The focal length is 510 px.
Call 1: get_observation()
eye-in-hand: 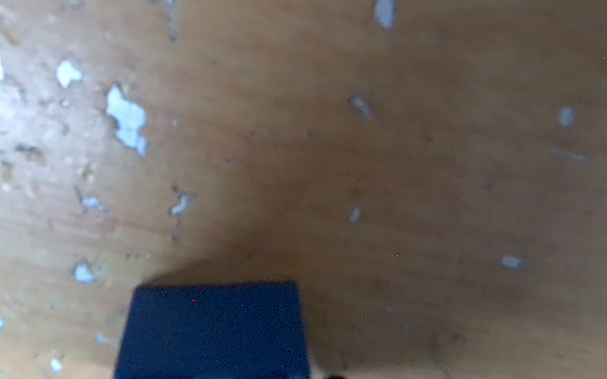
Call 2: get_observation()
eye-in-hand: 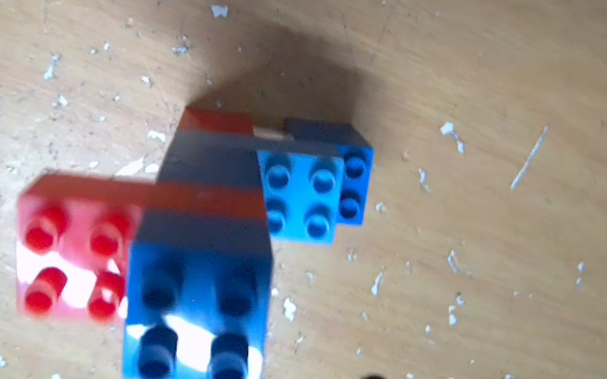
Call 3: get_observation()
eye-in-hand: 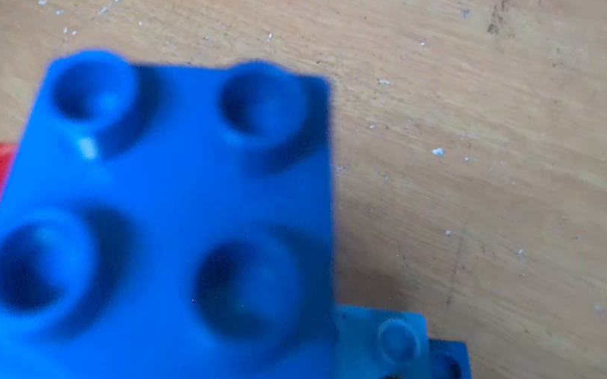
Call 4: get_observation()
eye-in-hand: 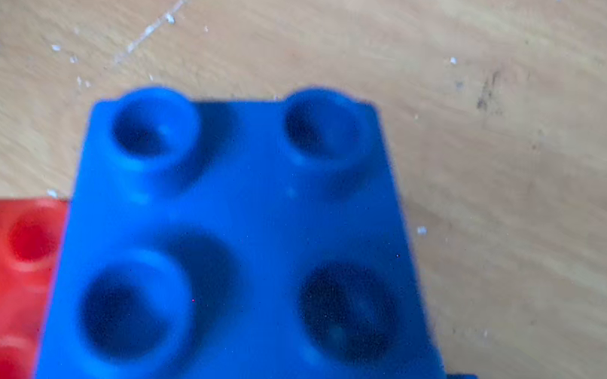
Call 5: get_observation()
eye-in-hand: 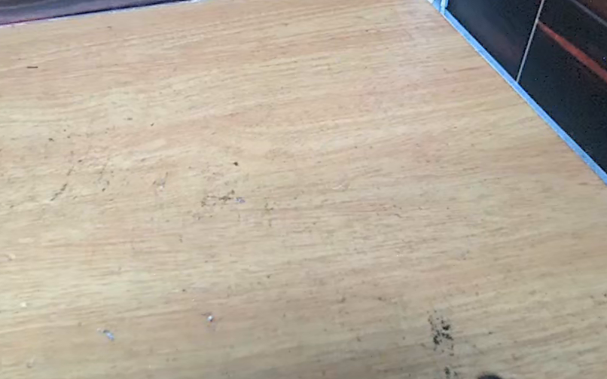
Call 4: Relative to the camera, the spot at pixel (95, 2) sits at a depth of 24.9cm.
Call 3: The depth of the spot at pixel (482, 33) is 24.6cm.
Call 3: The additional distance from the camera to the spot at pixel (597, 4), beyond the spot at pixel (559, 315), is 7.1cm.
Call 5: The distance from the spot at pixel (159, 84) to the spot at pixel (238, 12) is 10.5cm.
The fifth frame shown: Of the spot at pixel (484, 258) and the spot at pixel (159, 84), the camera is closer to the spot at pixel (484, 258).
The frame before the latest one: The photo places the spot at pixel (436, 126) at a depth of 26.0cm.
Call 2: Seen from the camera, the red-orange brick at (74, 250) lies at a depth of 12.1cm.
